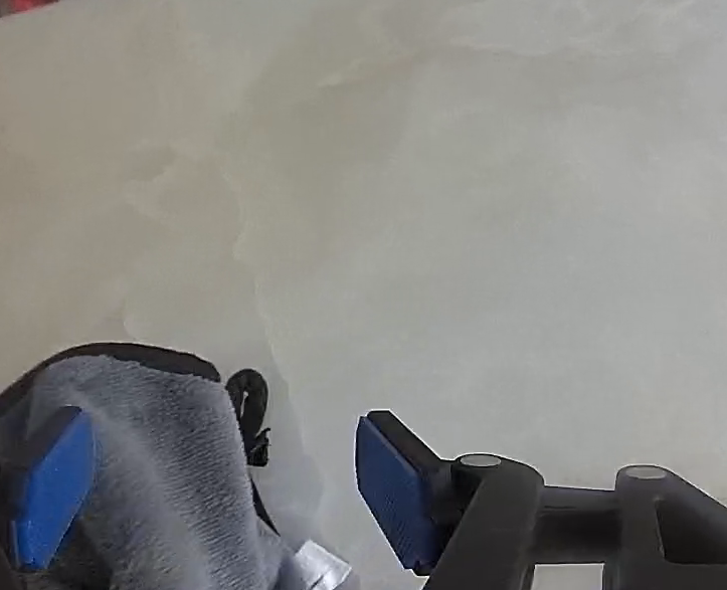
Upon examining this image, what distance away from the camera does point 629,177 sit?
32.3 centimetres

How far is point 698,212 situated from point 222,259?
0.222 meters

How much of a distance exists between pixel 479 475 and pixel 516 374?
0.614 ft

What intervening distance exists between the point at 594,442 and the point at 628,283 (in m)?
0.071

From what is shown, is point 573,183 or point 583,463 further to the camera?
point 573,183

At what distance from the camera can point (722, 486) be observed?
0.228 metres

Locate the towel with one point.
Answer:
(161, 494)

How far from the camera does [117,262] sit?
14.93 inches

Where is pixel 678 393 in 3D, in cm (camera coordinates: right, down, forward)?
(11.5, 3.6, 25.4)

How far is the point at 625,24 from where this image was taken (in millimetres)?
392

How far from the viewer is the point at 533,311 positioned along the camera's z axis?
294 millimetres

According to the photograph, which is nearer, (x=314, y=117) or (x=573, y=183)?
(x=573, y=183)

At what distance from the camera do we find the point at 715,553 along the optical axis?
0.077m

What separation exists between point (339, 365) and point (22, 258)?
21.9 cm

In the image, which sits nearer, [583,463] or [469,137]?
[583,463]

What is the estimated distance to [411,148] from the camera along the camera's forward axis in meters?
0.373

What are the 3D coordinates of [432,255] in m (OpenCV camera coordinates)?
(0.030, -0.017, 0.326)

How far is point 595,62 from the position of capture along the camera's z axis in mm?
377
